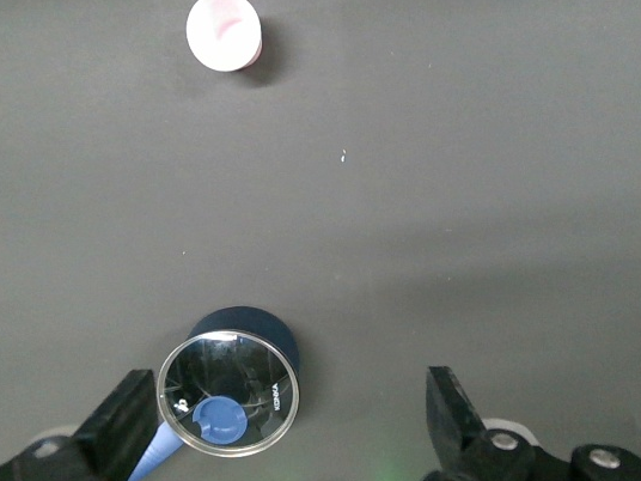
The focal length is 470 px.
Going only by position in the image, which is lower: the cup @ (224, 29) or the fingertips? the fingertips
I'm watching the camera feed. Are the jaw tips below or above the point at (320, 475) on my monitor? above
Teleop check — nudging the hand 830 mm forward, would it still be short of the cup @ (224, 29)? nope
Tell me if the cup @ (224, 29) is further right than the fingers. nope
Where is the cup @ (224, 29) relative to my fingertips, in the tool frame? 97 mm left; 242 mm up; 361 mm forward
